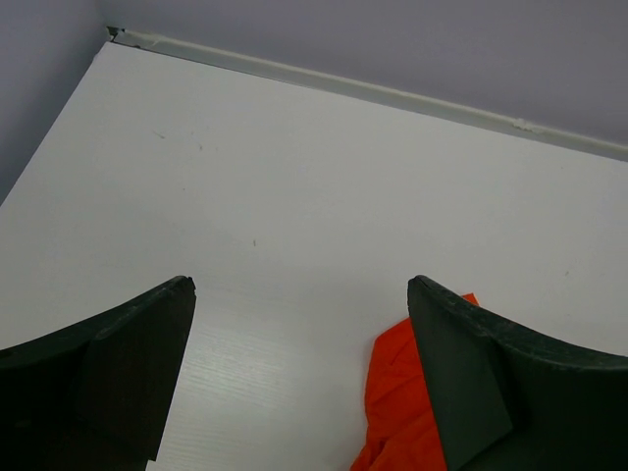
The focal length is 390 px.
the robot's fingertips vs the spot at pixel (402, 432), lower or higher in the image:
Higher
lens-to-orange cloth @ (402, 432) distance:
35 cm
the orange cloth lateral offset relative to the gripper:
Right by 8 cm
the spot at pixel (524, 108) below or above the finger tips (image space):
Above
